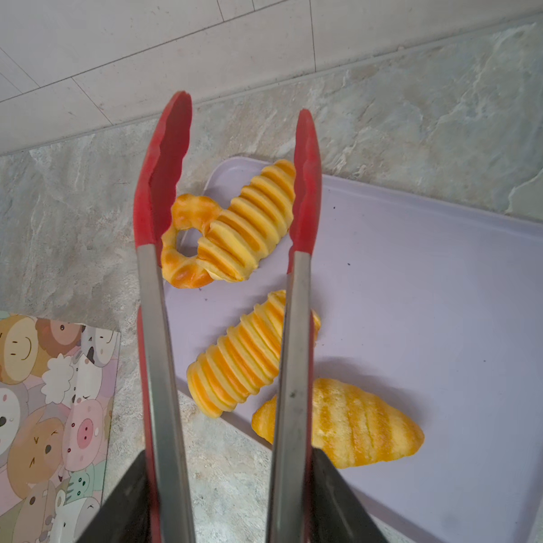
If the image were flipped top to bottom before planning, on which side, left or right, would the lilac tray near [461, 300] appear?

right

Which image direction, right or left, takes a centred tool away from the lilac tray near [461, 300]?

left

